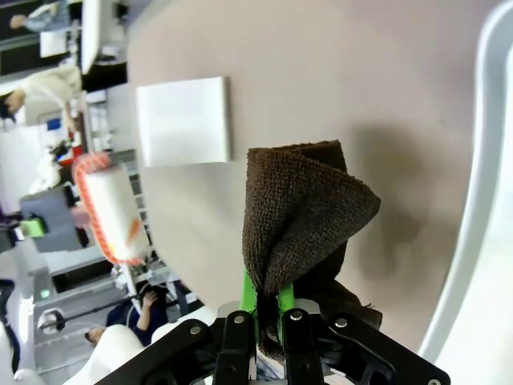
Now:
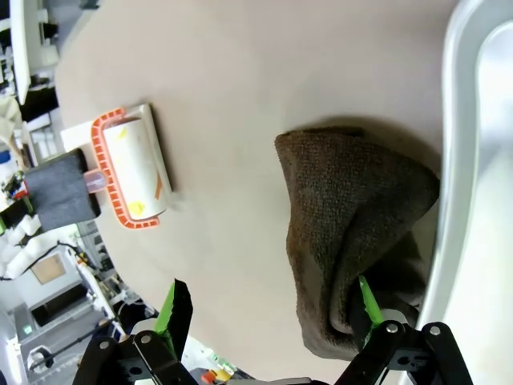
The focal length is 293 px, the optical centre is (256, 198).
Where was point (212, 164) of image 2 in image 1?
[276, 135]
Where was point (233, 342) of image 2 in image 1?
hidden
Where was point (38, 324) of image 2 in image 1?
[56, 290]
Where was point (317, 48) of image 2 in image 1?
[383, 41]
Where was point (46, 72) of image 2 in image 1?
[114, 48]
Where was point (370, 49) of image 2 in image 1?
[425, 45]
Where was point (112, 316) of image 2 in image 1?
[133, 293]
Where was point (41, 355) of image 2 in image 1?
[53, 317]
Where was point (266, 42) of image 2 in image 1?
[341, 33]
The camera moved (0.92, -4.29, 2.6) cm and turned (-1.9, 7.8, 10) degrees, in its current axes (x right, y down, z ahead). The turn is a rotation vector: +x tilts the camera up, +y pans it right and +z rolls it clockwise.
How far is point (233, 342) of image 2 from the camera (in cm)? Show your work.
Match in image 1: hidden, so can't triangulate
Estimated depth ≈ 41.0 cm
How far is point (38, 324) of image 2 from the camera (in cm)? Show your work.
Match in image 1: (56, 290)
Lens distortion: too large to triangulate
Estimated depth ≈ 380.5 cm
